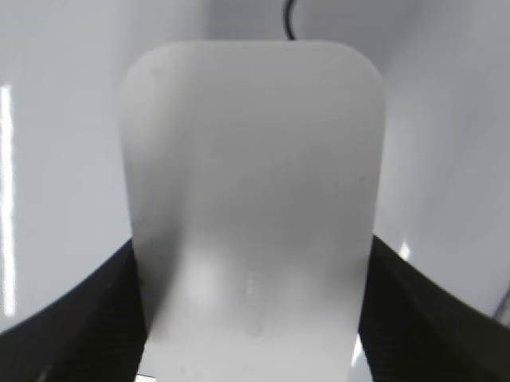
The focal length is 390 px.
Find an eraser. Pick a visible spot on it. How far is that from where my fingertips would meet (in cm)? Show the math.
Where the fingertips would meet: pixel (253, 258), depth ≈ 12.1 cm
Eraser: pixel (253, 183), depth ≈ 9.4 cm
Ahead = object depth − fingertip depth = 9.4 − 12.1 = -2.7 cm
Right of the fingertips ≈ 0.0 cm
Down from the fingertips ≈ -2.4 cm
Total distance = √(ahead² + right² + down²) = √((-2.7)² + 0.0² + (-2.4)²) = 3.6 cm
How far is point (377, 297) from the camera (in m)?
0.097
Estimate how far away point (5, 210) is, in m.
0.214
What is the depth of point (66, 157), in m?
0.200
